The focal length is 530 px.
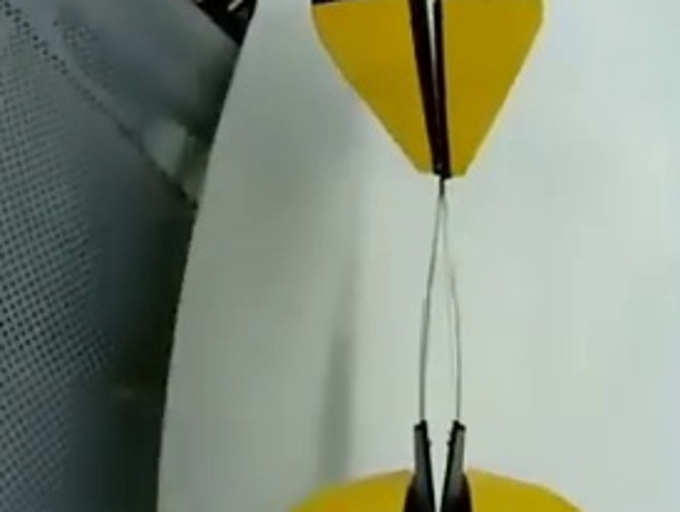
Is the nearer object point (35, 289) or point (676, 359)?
point (676, 359)

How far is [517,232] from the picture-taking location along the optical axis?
0.203 meters

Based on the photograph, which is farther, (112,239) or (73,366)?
(112,239)

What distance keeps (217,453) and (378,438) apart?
0.063 m

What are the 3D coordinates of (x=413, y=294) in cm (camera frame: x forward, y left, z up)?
(20.2, -2.8, -1.5)

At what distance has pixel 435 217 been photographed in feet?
0.701

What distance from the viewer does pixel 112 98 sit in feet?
0.812

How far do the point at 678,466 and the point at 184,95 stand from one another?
0.289 m

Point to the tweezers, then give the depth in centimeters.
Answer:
(433,306), 19.8 centimeters

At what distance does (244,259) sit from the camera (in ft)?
0.734

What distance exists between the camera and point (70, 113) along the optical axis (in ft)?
0.767

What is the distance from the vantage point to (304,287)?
0.698ft

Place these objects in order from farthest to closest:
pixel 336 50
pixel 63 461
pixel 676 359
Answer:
pixel 63 461 > pixel 676 359 > pixel 336 50

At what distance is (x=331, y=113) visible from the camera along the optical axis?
0.816 feet

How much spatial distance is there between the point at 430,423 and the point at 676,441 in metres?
0.092

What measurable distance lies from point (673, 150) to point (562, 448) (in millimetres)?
145

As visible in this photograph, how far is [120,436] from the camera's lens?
24.0 centimetres

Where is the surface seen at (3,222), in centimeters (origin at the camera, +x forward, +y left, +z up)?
(20.7, 15.7, 1.2)
